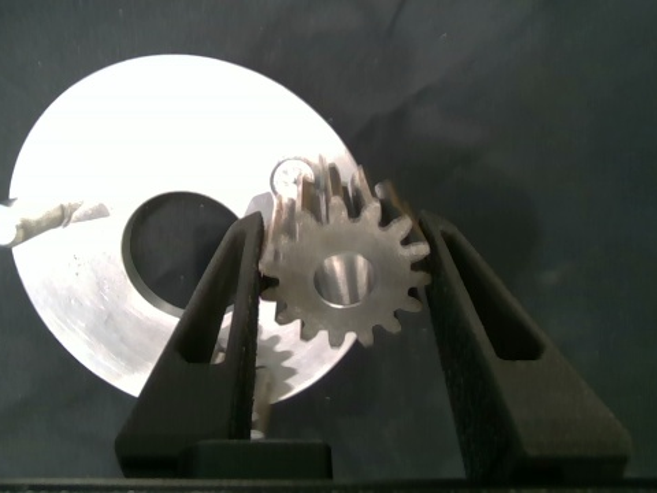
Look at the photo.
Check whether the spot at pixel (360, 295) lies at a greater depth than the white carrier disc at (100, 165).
No.
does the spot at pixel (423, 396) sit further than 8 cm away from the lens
Yes.
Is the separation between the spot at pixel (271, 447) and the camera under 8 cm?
Yes.
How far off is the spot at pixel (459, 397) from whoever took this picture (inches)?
Approximately 3.6 in.
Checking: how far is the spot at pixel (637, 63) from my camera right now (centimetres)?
I'd say 14.3 cm.
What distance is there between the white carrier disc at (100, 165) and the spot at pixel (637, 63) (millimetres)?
Straight line: 176 mm.
